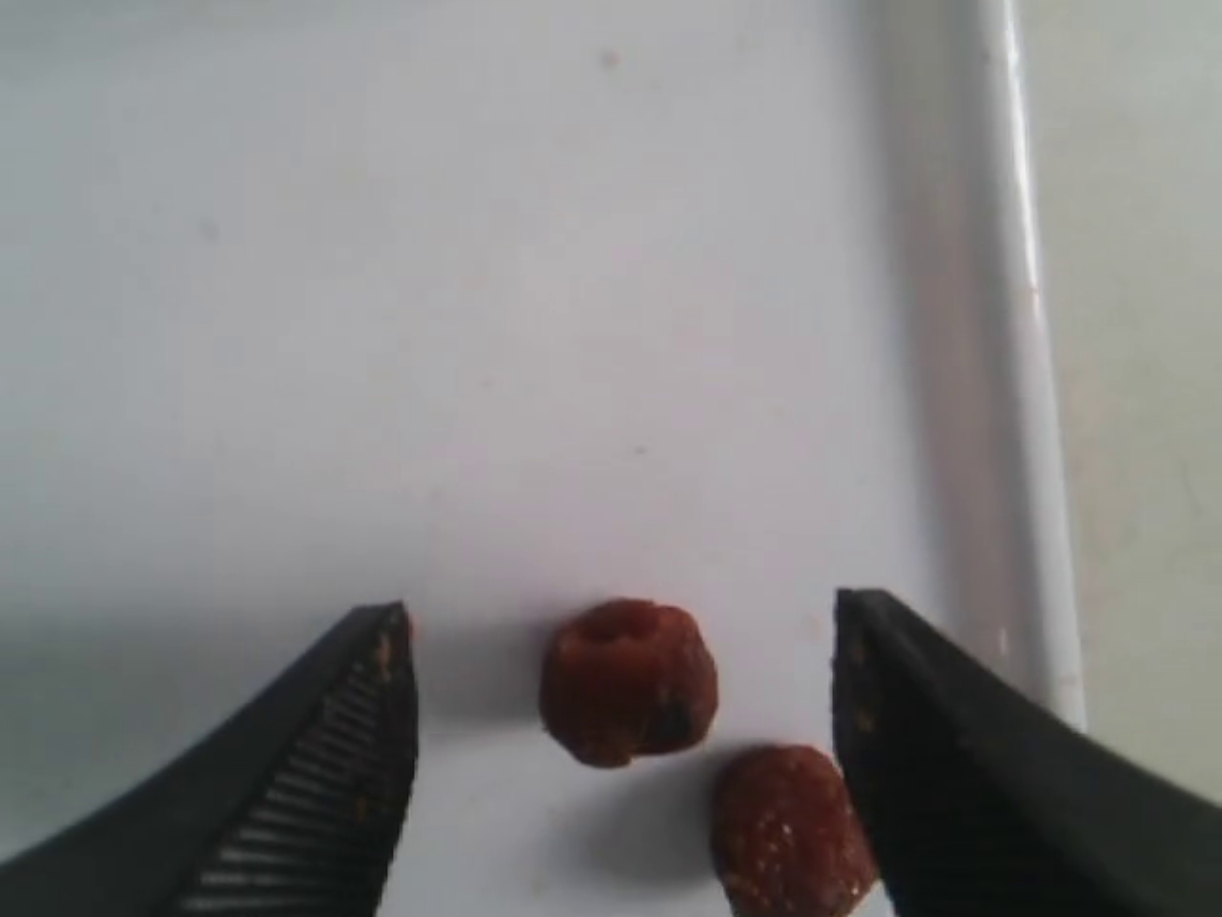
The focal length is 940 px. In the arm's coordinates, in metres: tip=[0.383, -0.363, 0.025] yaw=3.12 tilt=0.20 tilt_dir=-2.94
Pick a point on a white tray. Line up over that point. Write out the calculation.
White tray: at (499, 314)
Where the gripper would land: (575, 546)
Offset right in the picture: about -0.011 m
Offset up in the picture: about 0.038 m
Picture right, in the arm's axes = (cos(yaw), sin(yaw)) = (cos(3.12), sin(3.12)) = (-1.000, 0.022)
Picture up, in the arm's axes = (-sin(yaw), cos(yaw)) = (-0.022, -1.000)
Move = offset right * picture right + offset up * picture up = -0.011 * (-1.000, 0.022) + 0.038 * (-0.022, -1.000) = (0.010, -0.038) m
Target = tip + move = (0.383, -0.363) + (0.010, -0.038) = (0.393, -0.401) m
Distance to move = sqrt(0.010^2 + (-0.038)^2) = 0.039 m
Lined up to begin with (within 0.02 m)? 0.039 >= 0.02, so no
